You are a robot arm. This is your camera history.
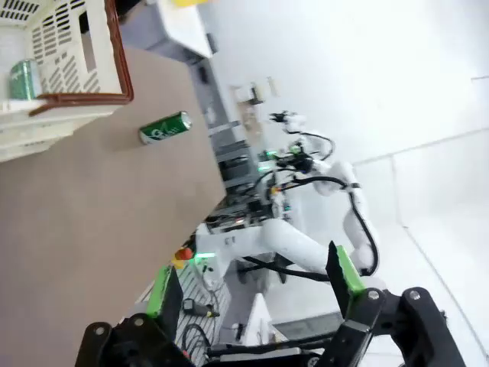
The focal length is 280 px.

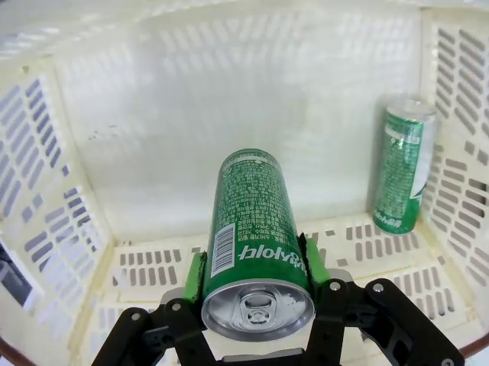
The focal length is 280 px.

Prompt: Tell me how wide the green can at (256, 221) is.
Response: 45 mm

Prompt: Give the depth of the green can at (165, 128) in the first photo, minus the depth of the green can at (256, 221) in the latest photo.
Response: 519 mm

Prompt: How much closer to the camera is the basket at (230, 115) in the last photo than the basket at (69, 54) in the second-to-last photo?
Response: 81 mm

